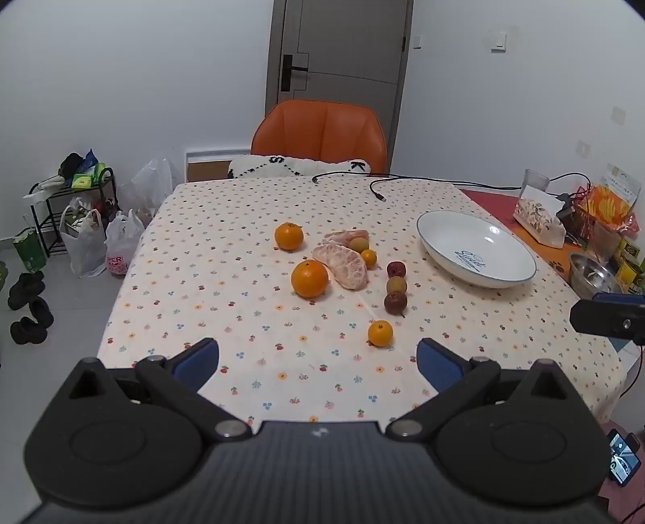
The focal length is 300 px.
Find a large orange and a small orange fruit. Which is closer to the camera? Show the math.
Large orange: at (310, 279), depth ~ 32.0 cm
Small orange fruit: at (290, 237), depth ~ 39.7 cm
Depths: 32.0 < 39.7
Closer to the camera: large orange
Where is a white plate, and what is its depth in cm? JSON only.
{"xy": [471, 248], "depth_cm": 45.7}
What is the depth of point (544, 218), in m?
0.519
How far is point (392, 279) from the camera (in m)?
0.343
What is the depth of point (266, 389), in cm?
23.5
